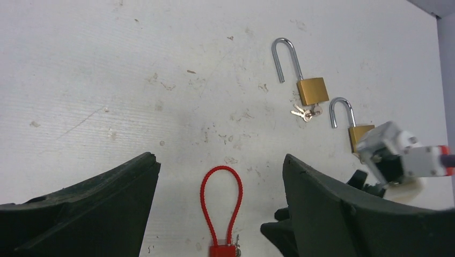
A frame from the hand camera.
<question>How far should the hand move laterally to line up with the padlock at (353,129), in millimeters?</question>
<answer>248 mm right.</answer>
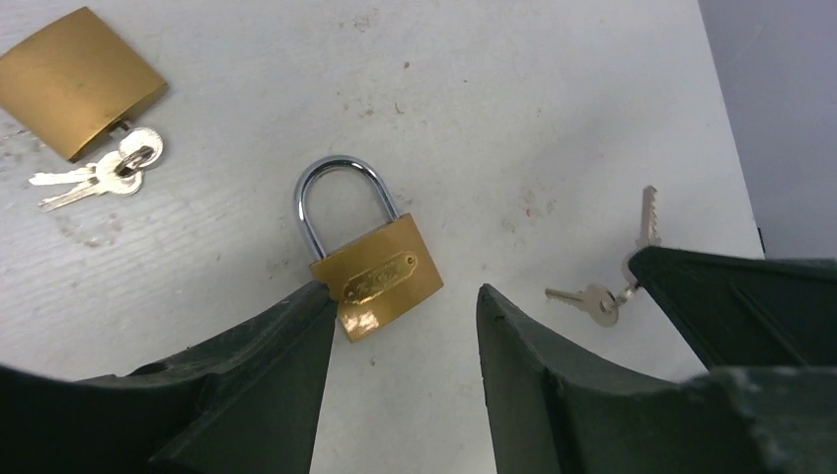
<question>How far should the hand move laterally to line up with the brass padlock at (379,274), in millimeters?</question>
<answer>17 mm left.</answer>
